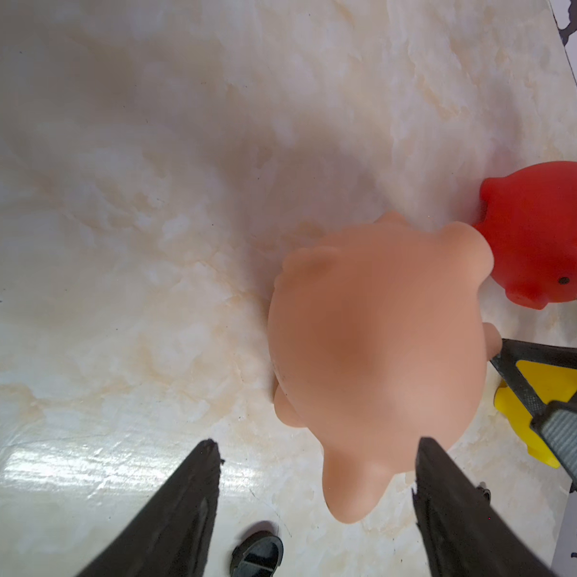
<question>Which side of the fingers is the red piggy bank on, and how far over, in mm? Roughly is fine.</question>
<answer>Right 180 millimeters.</answer>
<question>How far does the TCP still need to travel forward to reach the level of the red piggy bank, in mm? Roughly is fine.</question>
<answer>173 millimeters.</answer>
